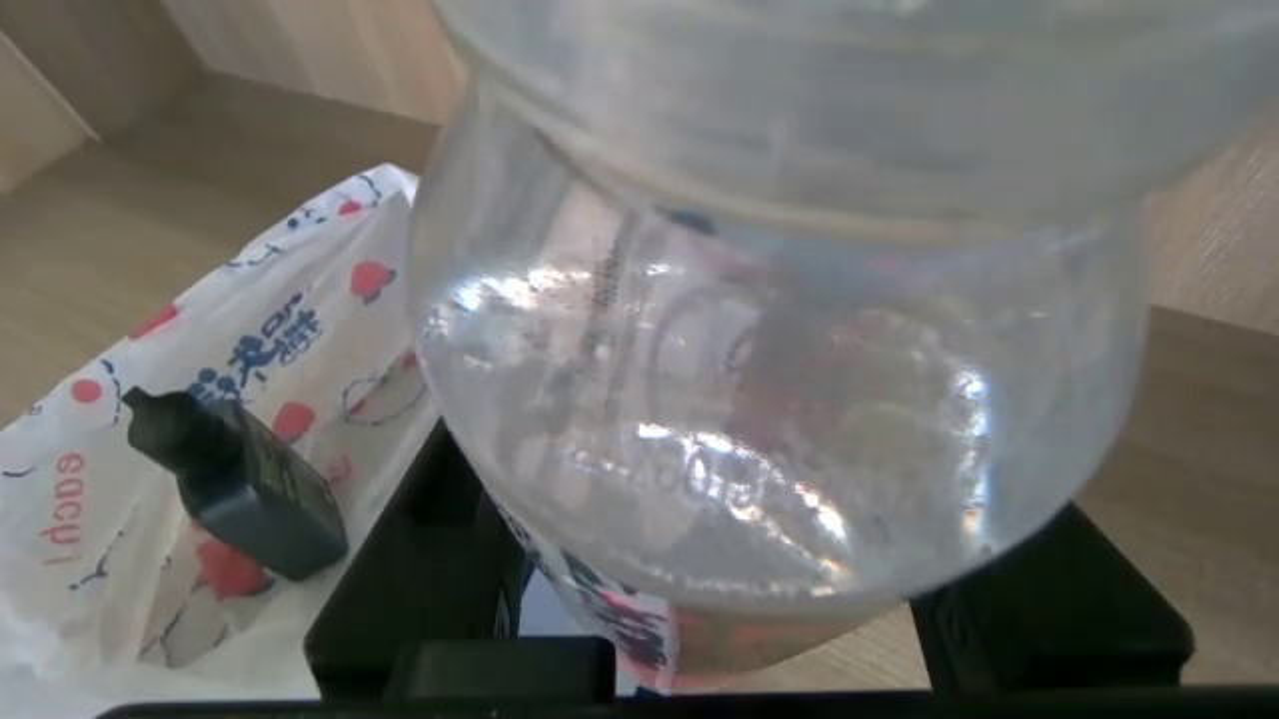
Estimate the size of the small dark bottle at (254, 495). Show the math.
Actual size ~ 13.0 cm
Edges: (132, 388), (332, 563)
Size in pixels = sqrt((332 - 132)**2 + (563 - 388)**2) = 266 px
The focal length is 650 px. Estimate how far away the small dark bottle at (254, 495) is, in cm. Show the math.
Distance from the camera = focal length * actual size / size in pixels = 650 * 13.0 / 266 = 31.8 cm
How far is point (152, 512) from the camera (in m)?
0.352
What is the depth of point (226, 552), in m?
0.356
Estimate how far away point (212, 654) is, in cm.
31.6
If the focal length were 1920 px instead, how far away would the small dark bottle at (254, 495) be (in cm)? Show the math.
Distance from the camera = focal length * actual size / size in pixels = 1920 * 13.0 / 266 = 93.8 cm
